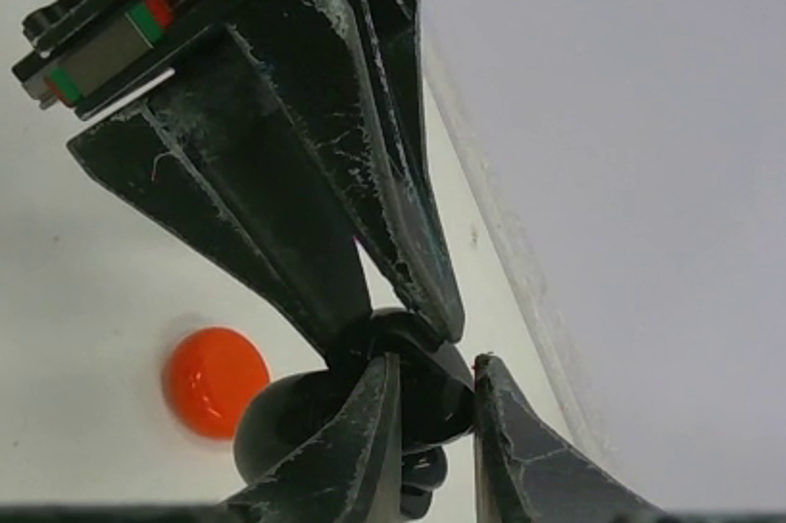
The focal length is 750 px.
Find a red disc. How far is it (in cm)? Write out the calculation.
Position in the image: (216, 370)
Edges: (184, 422), (241, 336)
Size in pixels = √((241 - 184)² + (422 - 336)²) = 103 px
Real size ≈ 4.4 cm
Distance = focal length · real size / size in pixels = 750 · 4.4 / 103 = 32.0 cm
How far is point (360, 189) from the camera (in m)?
0.15
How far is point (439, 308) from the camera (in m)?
0.16
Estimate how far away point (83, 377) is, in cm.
28.0
